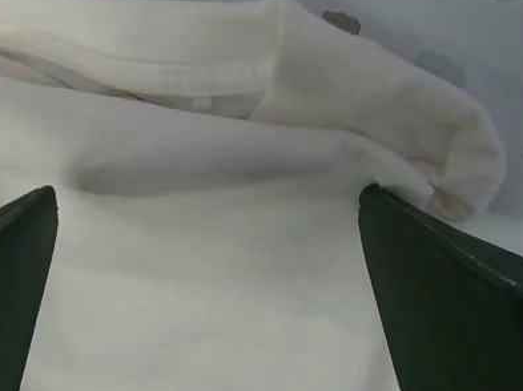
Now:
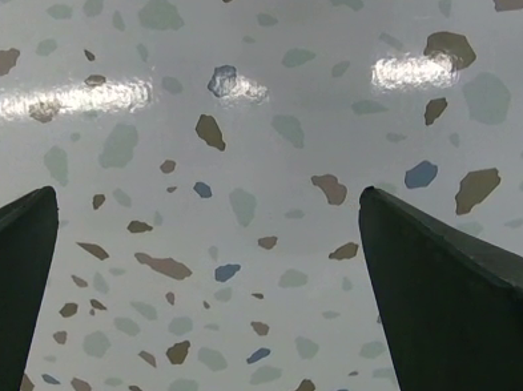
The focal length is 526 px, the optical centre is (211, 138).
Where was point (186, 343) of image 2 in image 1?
out of view
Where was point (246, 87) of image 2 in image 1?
out of view
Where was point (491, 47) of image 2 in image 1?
out of view
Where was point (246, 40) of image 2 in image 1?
hidden
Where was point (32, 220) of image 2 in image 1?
on the gripper
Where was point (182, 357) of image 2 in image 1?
out of view
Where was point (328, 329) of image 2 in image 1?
out of view
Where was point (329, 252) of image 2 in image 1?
out of view
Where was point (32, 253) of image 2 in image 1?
on the gripper
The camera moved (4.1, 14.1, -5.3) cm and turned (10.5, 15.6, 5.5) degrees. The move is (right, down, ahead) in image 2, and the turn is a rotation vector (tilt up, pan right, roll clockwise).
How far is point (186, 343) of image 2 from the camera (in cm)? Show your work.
Same point in image 1: out of view, so can't triangulate
Depth: about 29.9 cm
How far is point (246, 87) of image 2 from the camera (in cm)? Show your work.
Same point in image 1: out of view, so can't triangulate
Depth: about 23.6 cm
